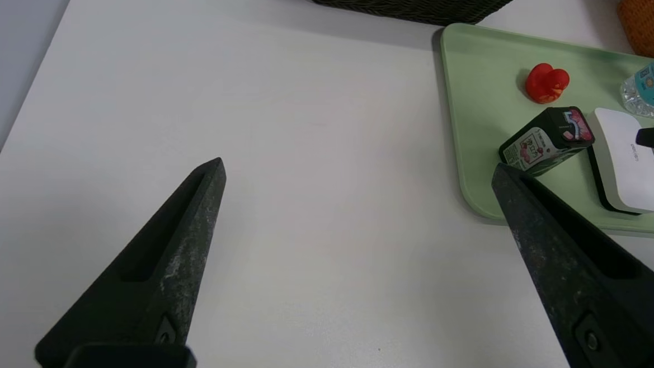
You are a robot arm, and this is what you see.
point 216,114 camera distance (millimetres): 361
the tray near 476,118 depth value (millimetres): 417
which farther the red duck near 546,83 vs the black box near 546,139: red duck
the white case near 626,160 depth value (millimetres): 390
